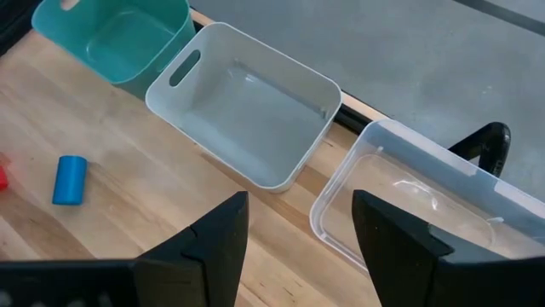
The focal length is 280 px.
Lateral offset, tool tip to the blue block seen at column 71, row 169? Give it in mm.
It comes to 280 millimeters to the left.
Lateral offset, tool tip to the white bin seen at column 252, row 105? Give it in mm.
It comes to 47 millimeters to the left.
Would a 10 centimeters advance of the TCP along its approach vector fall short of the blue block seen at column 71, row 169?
yes
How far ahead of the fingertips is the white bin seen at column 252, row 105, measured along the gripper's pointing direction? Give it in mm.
About 293 millimeters.
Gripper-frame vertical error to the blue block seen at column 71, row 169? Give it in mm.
Shift 87 millimeters down.
